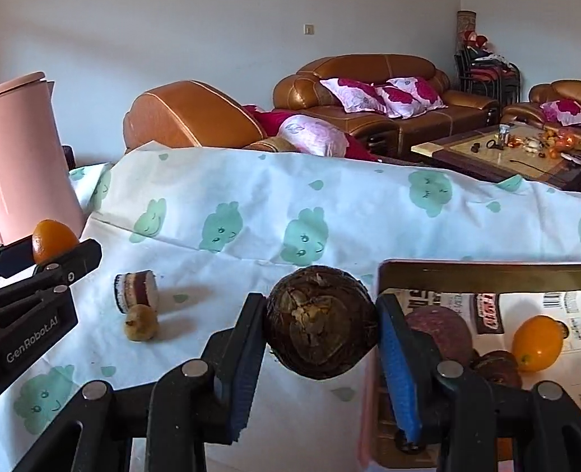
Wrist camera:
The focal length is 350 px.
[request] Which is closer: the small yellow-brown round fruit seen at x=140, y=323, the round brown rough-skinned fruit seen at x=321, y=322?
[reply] the round brown rough-skinned fruit
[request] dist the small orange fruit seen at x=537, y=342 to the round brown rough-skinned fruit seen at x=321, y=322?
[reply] 6.2 inches
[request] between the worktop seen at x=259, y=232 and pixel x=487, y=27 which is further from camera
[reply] pixel x=487, y=27
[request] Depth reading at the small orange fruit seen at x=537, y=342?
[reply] 6.4 inches
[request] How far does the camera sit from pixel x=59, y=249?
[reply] 6.6 inches
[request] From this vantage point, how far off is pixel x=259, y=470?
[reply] 5.9 inches
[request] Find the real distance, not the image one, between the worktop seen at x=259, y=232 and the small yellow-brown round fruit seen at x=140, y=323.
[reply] 6.2 inches
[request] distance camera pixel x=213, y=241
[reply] 13.6 inches
